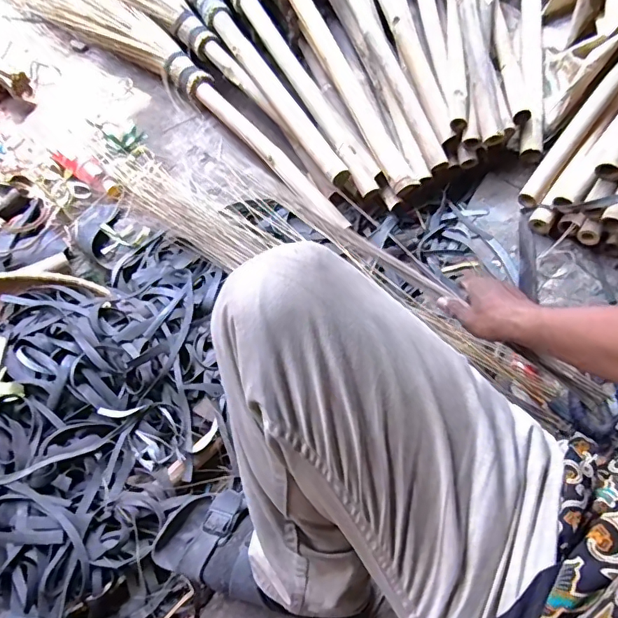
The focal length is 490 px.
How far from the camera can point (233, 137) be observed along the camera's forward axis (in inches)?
41.97

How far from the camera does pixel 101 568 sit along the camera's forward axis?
674 mm

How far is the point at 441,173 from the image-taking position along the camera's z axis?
0.94 meters

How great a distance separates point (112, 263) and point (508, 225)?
72.5 centimetres

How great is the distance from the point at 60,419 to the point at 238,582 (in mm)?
391

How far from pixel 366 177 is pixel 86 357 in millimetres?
557

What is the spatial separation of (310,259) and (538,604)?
11.25 inches

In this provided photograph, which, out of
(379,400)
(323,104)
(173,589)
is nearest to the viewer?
(379,400)

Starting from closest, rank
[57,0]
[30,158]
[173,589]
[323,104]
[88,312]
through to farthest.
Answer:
[173,589], [88,312], [323,104], [30,158], [57,0]

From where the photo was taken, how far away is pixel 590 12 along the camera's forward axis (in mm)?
913

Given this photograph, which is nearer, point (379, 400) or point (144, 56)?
point (379, 400)

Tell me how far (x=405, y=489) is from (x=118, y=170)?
0.92m

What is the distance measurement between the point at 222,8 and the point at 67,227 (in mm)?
542

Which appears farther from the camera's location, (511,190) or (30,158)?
(30,158)

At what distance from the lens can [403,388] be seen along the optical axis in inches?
14.22

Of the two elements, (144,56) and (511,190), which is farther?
(144,56)

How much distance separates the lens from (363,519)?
1.219 ft

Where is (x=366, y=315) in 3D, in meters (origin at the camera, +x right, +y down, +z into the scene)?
(0.043, 0.006, 0.363)

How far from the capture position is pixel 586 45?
2.859 feet

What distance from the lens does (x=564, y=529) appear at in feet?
1.11

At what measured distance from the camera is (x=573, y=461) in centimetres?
37.2

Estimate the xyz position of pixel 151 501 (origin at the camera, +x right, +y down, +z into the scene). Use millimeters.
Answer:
(-228, 282, 697)

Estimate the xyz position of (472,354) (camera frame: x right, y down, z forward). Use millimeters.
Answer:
(251, 72, 740)
